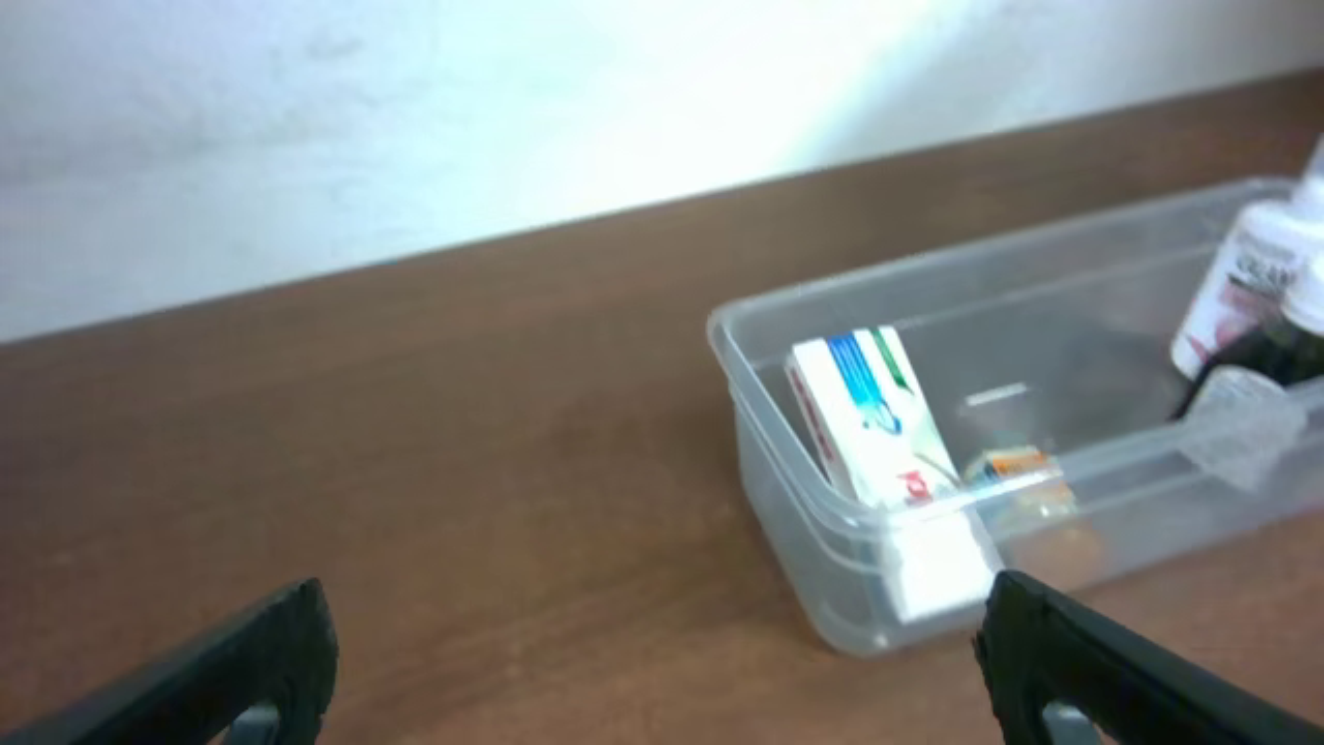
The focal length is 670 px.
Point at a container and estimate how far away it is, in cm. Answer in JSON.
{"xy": [1037, 311], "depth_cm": 35.0}
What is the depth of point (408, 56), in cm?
49.0
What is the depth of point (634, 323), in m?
0.468
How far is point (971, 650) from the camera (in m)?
0.267
